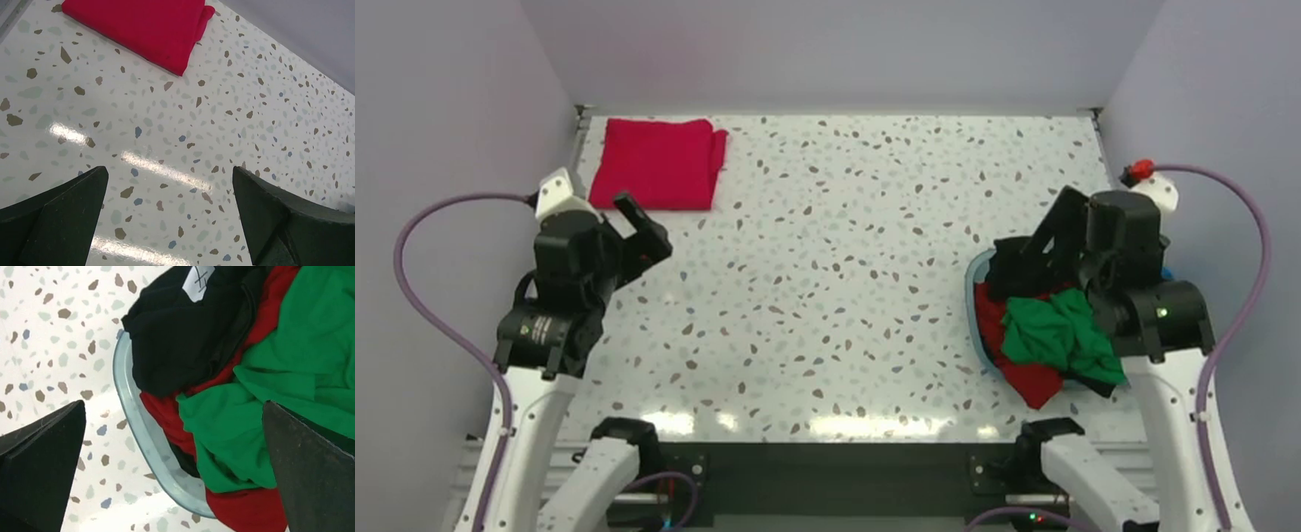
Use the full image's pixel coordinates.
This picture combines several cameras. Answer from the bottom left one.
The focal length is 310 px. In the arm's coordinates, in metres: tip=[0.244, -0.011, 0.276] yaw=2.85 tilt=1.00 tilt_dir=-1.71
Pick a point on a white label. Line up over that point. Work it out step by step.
White label: pixel (198, 278)
Where the gripper would land: (210, 407)
Error right in the picture: about -0.010 m
Error up in the picture: about 0.127 m
Picture right, in the arm's axes = (cos(yaw), sin(yaw)) = (cos(2.85), sin(2.85)) = (-0.958, 0.287)
Picture up, in the arm's axes = (-sin(yaw), cos(yaw)) = (-0.287, -0.958)
Move = error right * picture right + error up * picture up = -0.010 * (-0.958, 0.287) + 0.127 * (-0.287, -0.958) = (-0.027, -0.125) m
Target = tip + move = (0.244, -0.011) + (-0.027, -0.125) = (0.217, -0.136) m
Distance to move = sqrt((-0.027)^2 + (-0.125)^2) = 0.128 m
Already lined up (within 0.02 m)? 0.128 >= 0.02, so no
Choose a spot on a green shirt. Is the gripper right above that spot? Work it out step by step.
Green shirt: pixel (318, 352)
Where the gripper would land: (210, 407)
Error right in the picture: about 0.102 m
Error up in the picture: about 0.051 m
Picture right, in the arm's axes = (cos(yaw), sin(yaw)) = (cos(2.85), sin(2.85)) = (-0.958, 0.287)
Picture up, in the arm's axes = (-sin(yaw), cos(yaw)) = (-0.287, -0.958)
Move = error right * picture right + error up * picture up = 0.102 * (-0.958, 0.287) + 0.051 * (-0.287, -0.958) = (-0.112, -0.020) m
Target = tip + move = (0.244, -0.011) + (-0.112, -0.020) = (0.132, -0.031) m
Distance to move = sqrt((-0.112)^2 + (-0.020)^2) = 0.114 m
Lined up (within 0.02 m)? 0.114 >= 0.02, so no
